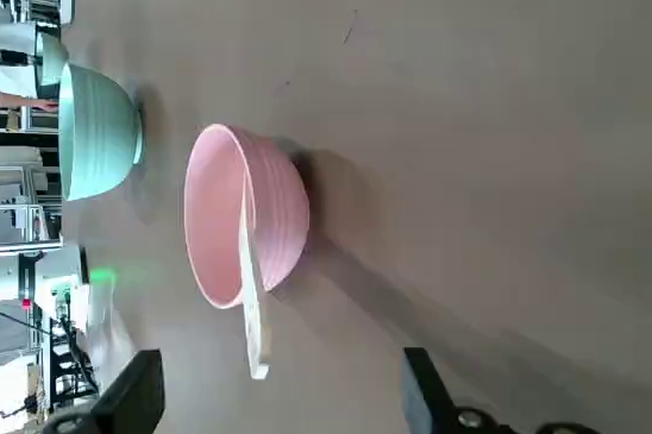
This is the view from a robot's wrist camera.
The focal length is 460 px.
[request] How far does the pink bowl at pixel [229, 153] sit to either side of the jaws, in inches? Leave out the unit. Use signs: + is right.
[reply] -2.0
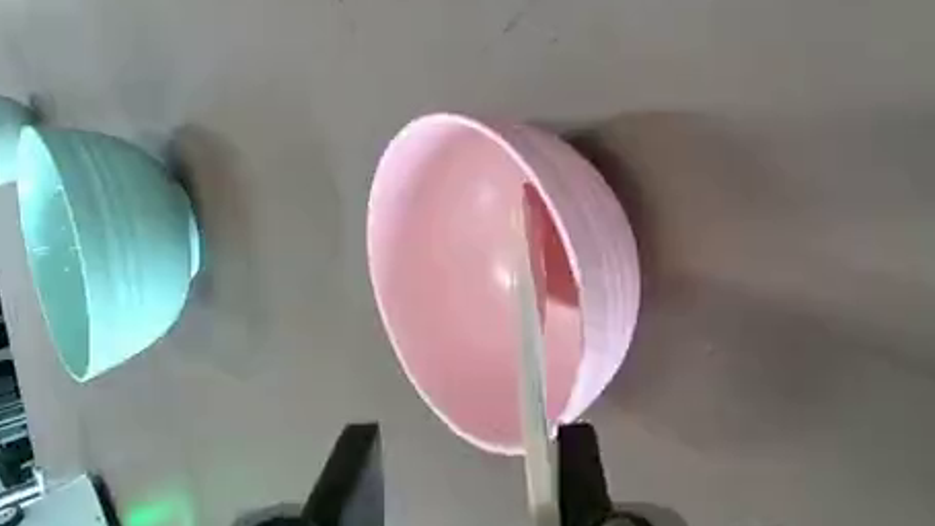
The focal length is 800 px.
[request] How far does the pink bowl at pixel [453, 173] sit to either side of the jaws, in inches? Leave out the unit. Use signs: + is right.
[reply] -0.7
